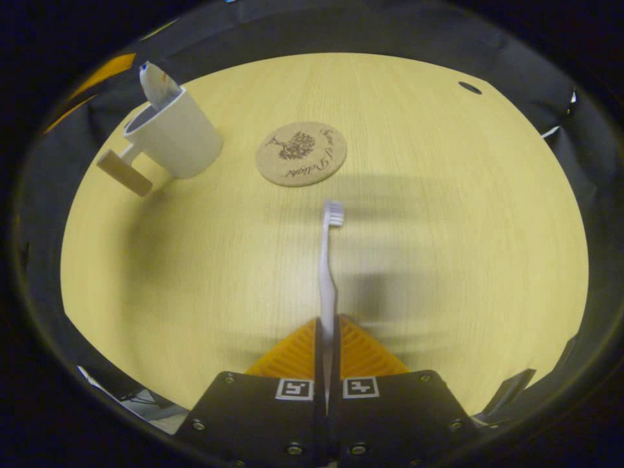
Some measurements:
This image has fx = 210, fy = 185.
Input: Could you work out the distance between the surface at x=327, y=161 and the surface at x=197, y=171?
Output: About 14.2 centimetres.
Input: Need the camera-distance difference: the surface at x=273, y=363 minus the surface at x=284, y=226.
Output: About -8.3 centimetres.
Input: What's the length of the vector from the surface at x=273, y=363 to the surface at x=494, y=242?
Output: About 21.7 centimetres.
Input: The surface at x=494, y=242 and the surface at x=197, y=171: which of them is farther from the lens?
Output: The surface at x=197, y=171.
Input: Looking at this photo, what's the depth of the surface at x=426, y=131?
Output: About 18.9 centimetres.
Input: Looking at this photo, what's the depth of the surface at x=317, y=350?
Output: About 10.4 centimetres.
